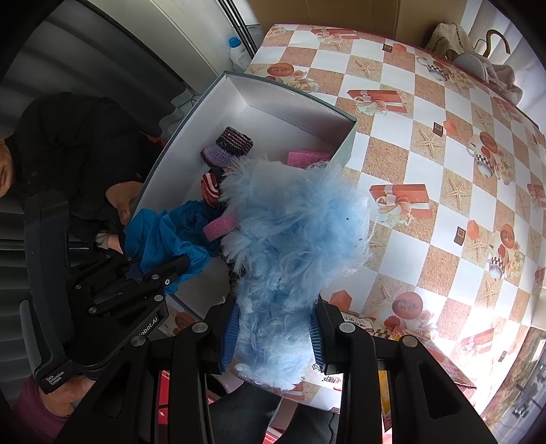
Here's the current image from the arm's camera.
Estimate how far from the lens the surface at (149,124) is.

approximately 93.6 cm

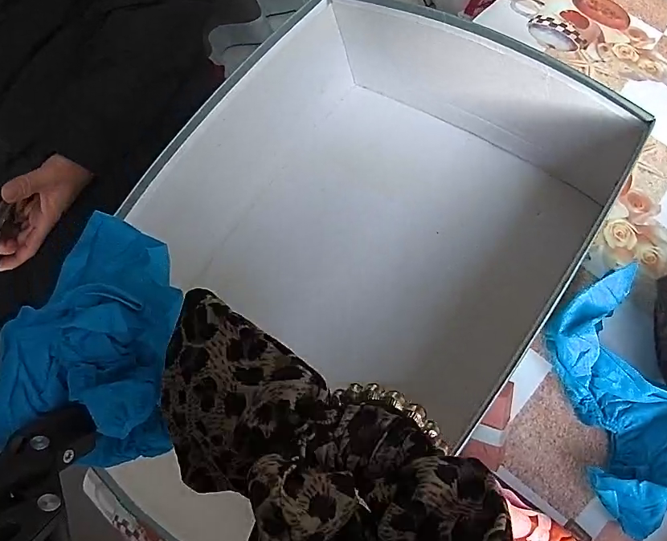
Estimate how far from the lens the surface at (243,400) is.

approximately 10.2 cm

